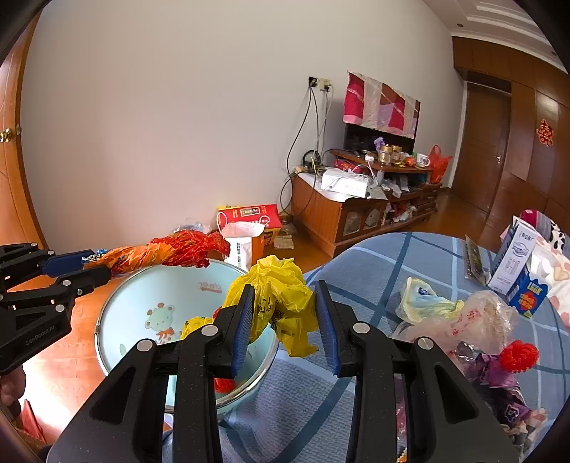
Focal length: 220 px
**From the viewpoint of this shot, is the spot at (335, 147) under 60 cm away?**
No

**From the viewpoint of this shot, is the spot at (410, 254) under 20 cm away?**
No

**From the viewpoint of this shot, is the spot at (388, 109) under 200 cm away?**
Yes

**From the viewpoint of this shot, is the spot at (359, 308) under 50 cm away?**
Yes

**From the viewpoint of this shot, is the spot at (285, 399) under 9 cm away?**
No

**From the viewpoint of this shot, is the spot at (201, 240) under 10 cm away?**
No

